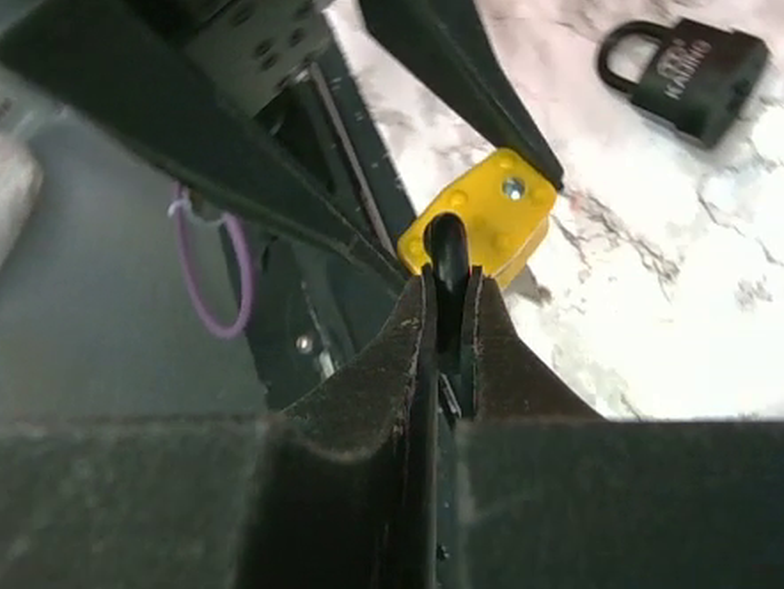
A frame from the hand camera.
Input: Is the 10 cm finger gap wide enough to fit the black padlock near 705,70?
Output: Yes.
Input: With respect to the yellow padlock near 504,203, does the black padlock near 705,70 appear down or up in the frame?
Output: Up.
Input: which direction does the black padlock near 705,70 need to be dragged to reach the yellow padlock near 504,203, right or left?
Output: Left.
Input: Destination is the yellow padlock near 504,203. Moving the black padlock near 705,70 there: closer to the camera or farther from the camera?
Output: Closer.
